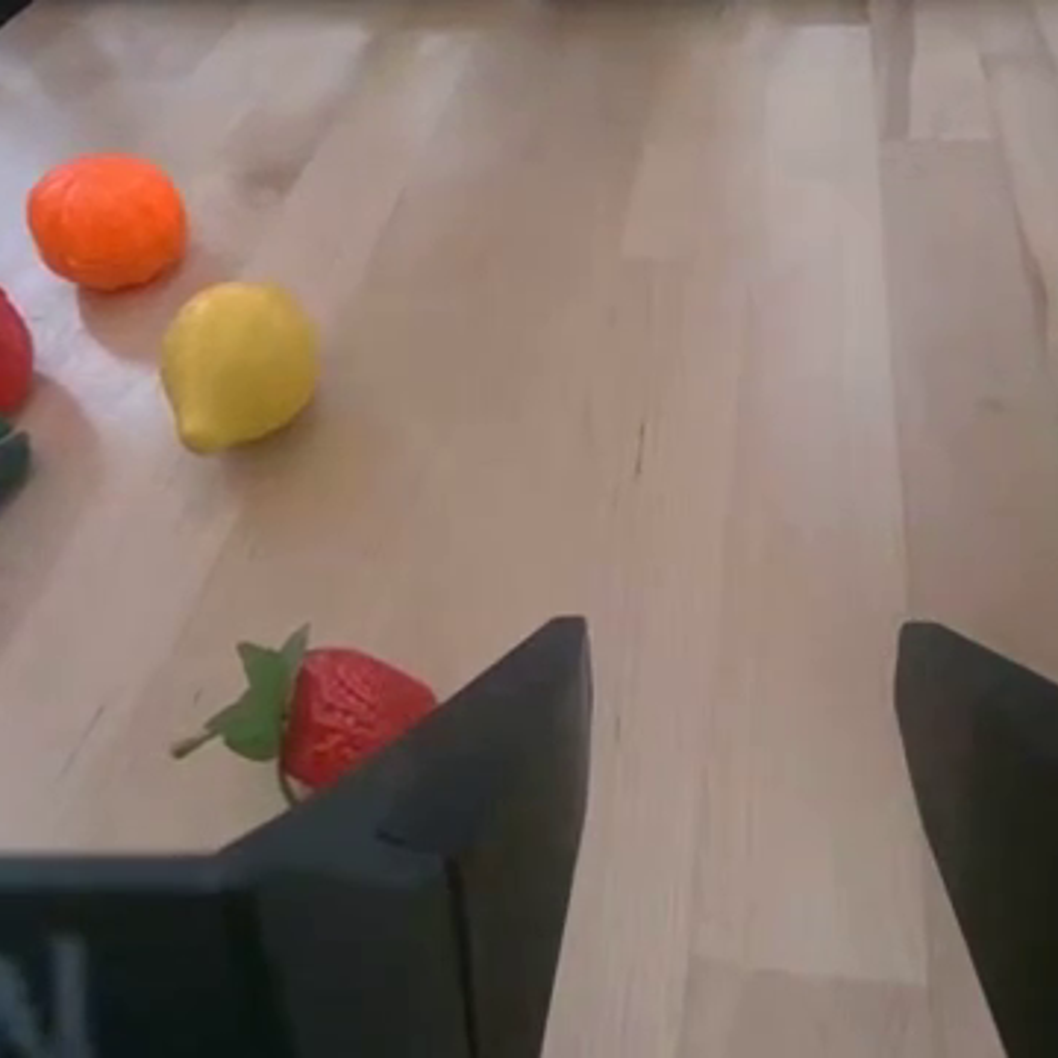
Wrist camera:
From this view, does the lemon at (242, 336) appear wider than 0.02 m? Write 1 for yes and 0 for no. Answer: 1
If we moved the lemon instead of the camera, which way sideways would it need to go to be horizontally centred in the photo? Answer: right
